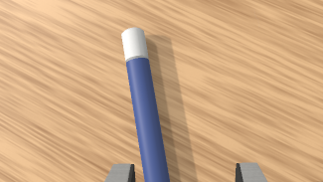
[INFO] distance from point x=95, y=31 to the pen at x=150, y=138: 5.7cm
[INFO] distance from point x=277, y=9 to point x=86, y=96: 8.9cm
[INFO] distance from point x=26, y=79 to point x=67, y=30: 2.8cm
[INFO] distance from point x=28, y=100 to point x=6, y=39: 3.2cm
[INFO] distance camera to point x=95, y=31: 18.5cm
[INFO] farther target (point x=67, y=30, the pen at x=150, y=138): point x=67, y=30
